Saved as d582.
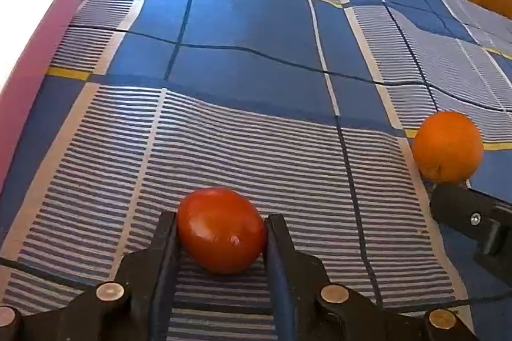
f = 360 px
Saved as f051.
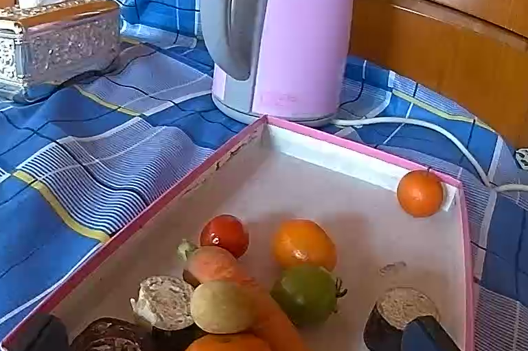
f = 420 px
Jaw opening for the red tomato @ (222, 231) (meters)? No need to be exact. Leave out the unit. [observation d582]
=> 0.03
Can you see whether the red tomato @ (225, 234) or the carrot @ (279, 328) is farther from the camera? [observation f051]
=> red tomato
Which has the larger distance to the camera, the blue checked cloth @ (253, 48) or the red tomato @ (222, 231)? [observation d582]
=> blue checked cloth
